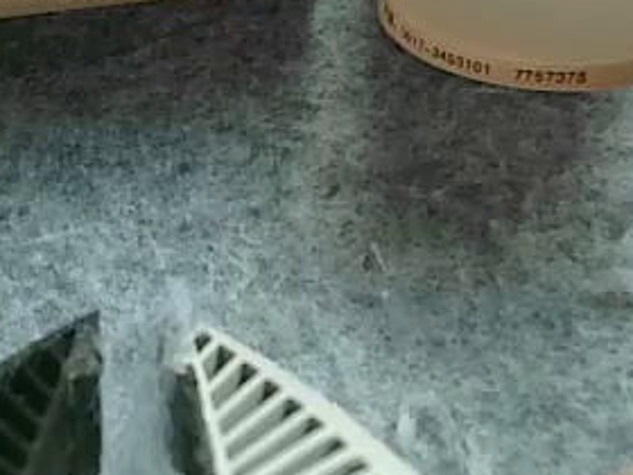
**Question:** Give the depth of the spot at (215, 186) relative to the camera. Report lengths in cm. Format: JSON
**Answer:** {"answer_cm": 19.1}

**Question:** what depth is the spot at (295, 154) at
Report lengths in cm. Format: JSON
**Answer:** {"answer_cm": 19.3}

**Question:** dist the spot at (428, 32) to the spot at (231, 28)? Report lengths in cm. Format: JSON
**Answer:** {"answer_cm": 4.1}

